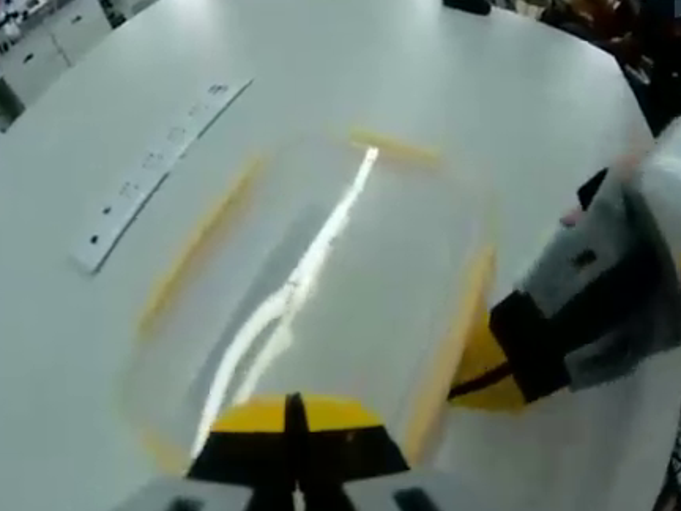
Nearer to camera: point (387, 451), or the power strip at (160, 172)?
point (387, 451)
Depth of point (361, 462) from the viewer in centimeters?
6.5 cm
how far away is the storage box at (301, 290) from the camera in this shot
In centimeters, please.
22.8 cm
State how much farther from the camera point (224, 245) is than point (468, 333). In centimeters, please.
11.2 cm
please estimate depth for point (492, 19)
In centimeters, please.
43.6 cm
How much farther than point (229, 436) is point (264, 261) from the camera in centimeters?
16.5 cm
